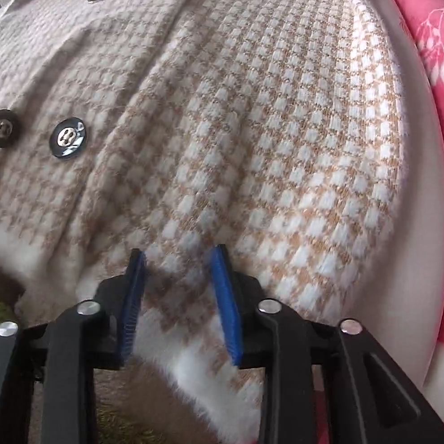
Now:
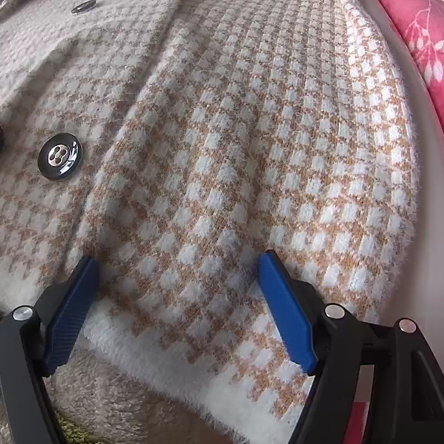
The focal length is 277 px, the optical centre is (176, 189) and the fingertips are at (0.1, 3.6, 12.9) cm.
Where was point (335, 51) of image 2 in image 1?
[338, 45]
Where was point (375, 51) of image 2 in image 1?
[377, 47]
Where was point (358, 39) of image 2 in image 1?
[362, 34]
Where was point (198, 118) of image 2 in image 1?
[193, 107]
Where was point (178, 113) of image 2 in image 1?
[175, 101]
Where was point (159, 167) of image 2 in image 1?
[154, 151]
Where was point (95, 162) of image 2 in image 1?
[98, 144]
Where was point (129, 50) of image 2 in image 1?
[136, 40]
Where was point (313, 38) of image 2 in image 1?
[317, 32]
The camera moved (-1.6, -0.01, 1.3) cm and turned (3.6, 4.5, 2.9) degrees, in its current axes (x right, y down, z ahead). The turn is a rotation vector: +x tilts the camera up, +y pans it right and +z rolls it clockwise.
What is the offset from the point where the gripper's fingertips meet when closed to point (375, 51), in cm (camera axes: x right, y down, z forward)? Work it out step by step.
In image 1: (377, 47)
Lens distortion: too large to triangulate
Depth by eye ≈ 13.5 cm
Right of the camera ≈ 13.6 cm
Down from the camera ≈ -9.4 cm
Offset = (right, down, depth) - fingertips = (13.6, -9.4, 13.5) - (0.1, 3.6, 12.9) = (13.5, -13.0, 0.6) cm
Would the fingertips close on that exact spot? no
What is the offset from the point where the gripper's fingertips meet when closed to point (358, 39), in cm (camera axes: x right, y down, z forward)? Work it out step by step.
In image 1: (362, 34)
Lens distortion: too large to triangulate
Depth by eye ≈ 14.8 cm
Right of the camera ≈ 13.3 cm
Down from the camera ≈ -10.9 cm
Offset = (right, down, depth) - fingertips = (13.3, -10.9, 14.8) - (0.1, 3.6, 12.9) = (13.2, -14.5, 1.9) cm
Would the fingertips close on that exact spot? no
